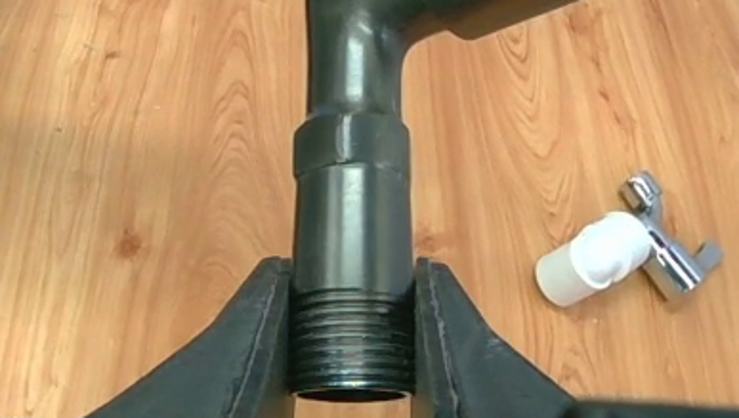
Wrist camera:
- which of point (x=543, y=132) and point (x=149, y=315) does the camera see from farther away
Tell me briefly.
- Point (x=543, y=132) is more distant.
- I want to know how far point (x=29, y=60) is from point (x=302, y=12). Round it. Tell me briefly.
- I'd say 18 cm.
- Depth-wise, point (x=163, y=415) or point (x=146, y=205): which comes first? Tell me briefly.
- Going with point (x=163, y=415).
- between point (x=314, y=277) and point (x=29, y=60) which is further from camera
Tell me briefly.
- Point (x=29, y=60) is farther.
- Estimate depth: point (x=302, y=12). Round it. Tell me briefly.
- It's 56 cm away.
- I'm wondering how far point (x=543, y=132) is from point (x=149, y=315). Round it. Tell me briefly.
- Around 30 cm.
